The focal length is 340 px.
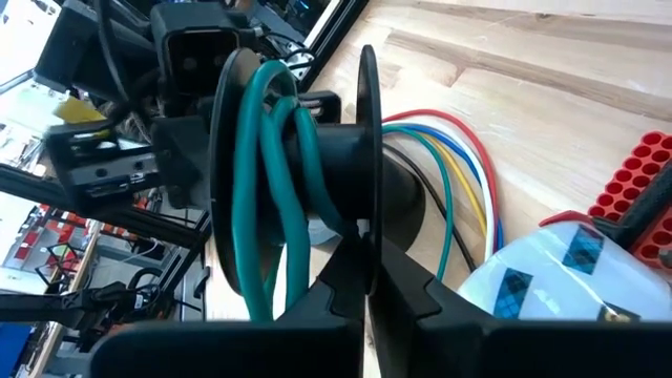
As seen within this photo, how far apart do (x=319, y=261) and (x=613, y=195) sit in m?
0.28

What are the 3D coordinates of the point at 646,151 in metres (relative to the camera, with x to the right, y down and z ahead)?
(0.170, -0.019, 0.183)

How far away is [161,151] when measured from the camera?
0.19 meters

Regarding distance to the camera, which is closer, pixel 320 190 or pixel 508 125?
pixel 320 190

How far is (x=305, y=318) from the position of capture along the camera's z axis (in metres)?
0.06

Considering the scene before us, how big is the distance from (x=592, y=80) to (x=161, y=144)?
28.5 cm

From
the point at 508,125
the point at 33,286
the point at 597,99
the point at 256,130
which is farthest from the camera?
the point at 33,286

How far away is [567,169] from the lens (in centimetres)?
22.2

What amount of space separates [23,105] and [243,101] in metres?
5.56

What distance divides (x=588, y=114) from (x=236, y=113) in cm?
23.9

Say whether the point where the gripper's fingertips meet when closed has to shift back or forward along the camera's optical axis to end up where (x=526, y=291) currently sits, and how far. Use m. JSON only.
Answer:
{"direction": "forward", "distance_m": 0.020}

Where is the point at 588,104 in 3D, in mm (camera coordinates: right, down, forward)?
(173, -56, 229)

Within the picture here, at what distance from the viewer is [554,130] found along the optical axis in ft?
0.79

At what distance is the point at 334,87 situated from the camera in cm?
54.8

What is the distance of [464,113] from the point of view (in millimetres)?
312

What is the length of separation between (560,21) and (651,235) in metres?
0.20

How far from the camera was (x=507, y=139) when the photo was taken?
0.27 metres

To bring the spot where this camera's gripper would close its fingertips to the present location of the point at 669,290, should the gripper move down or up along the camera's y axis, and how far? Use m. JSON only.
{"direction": "down", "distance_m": 0.018}

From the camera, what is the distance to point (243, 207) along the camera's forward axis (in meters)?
0.09

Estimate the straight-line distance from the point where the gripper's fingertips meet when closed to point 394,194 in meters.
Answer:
0.19

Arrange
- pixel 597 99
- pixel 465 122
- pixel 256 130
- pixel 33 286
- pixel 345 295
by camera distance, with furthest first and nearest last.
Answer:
pixel 33 286 > pixel 465 122 > pixel 597 99 > pixel 256 130 > pixel 345 295

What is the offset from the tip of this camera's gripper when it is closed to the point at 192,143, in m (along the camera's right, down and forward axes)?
(-0.092, -0.043, 0.086)

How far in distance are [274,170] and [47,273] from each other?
4335 mm

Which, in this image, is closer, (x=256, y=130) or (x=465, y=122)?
(x=256, y=130)

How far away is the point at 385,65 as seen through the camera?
1.485 ft

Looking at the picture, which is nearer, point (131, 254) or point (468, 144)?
point (468, 144)

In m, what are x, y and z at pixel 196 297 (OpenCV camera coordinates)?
(-0.258, 0.208, 0.632)
